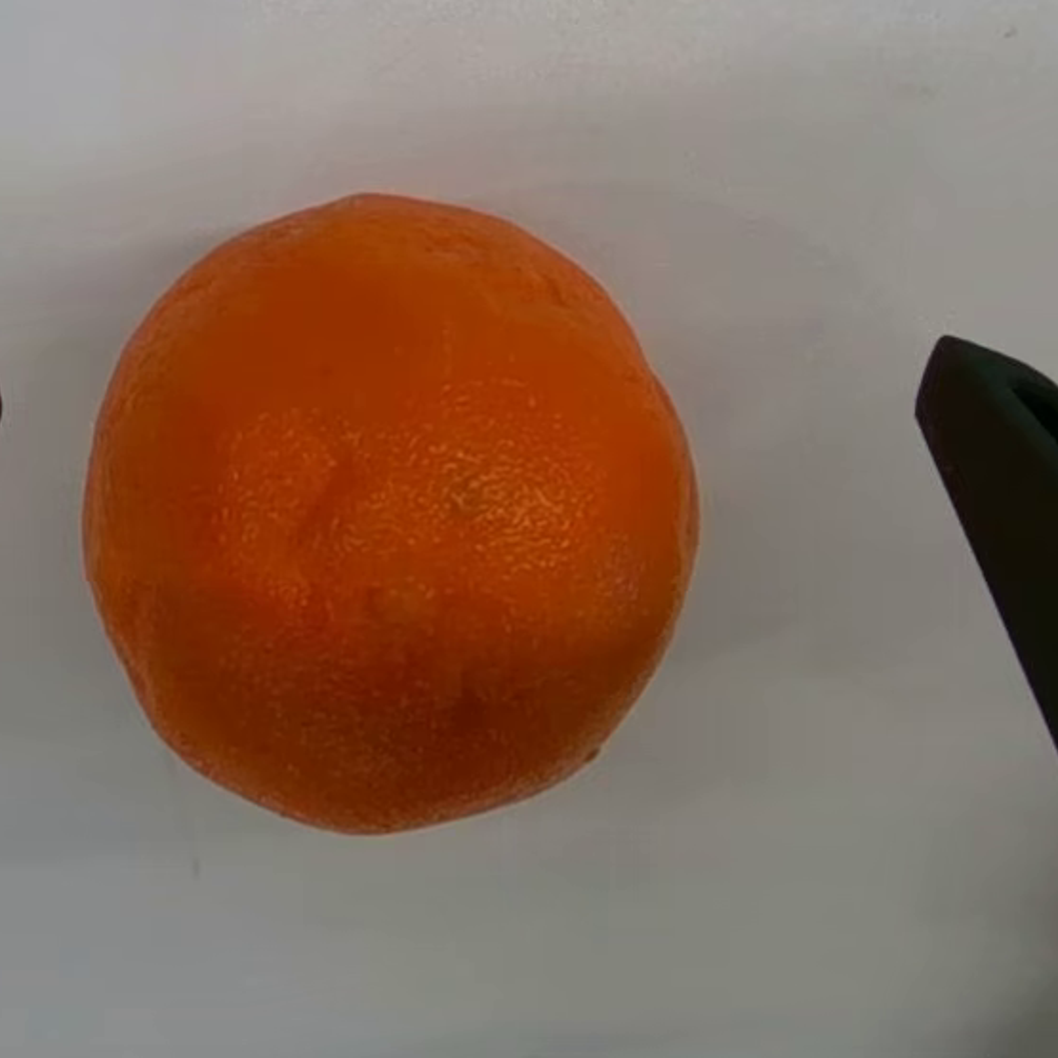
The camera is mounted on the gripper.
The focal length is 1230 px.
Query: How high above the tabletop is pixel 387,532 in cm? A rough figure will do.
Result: 7 cm
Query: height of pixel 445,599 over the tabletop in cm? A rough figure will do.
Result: 7 cm
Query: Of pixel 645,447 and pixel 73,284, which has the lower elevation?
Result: pixel 73,284
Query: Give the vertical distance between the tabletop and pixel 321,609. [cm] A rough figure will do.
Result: 7 cm
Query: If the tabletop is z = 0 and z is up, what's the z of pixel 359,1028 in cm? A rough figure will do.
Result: 0 cm
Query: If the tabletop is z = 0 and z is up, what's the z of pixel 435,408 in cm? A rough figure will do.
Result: 7 cm
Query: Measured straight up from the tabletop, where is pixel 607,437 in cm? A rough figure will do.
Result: 7 cm
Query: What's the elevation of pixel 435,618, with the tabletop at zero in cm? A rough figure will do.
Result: 7 cm
